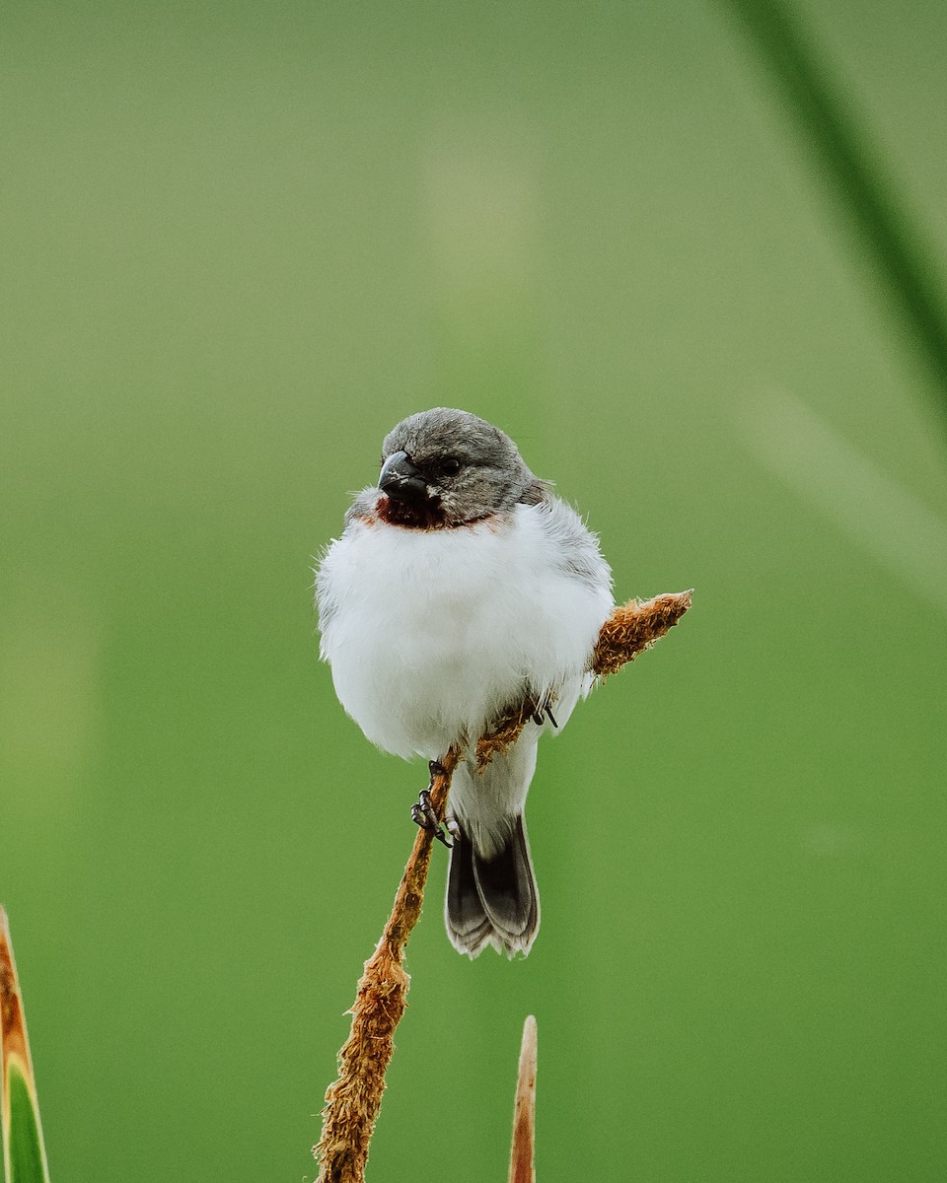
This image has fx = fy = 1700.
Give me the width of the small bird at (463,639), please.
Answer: 1.9 inches
